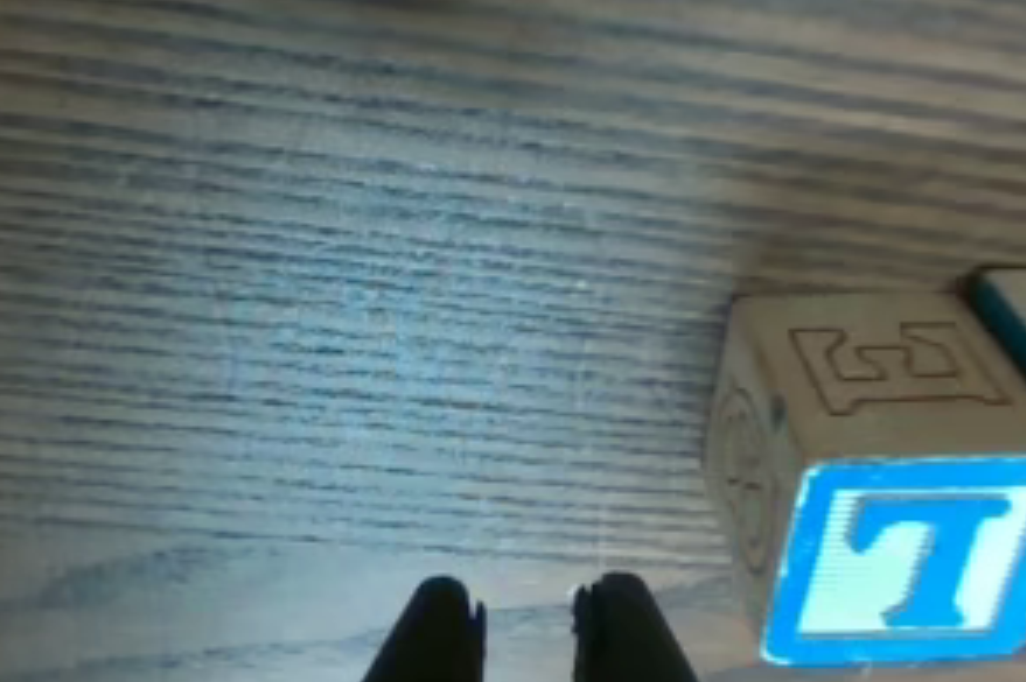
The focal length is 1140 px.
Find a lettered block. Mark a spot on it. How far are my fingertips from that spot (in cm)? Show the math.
Where the fingertips would meet: pixel (500, 639), depth ≈ 9.5 cm
Lettered block: pixel (894, 466), depth ≈ 11.2 cm
Forward = object depth - fingertip depth = 11.2 - 9.5 = 1.7 cm
Right of the fingertips ≈ 3.9 cm
Down from the fingertips ≈ -1.1 cm
Distance = sqrt(forward^2 + right^2 + down^2) = sqrt(1.7^2 + 3.9^2 + (-1.1)^2) = 4.4 cm
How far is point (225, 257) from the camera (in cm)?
12.8
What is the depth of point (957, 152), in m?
0.129
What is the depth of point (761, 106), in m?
0.124
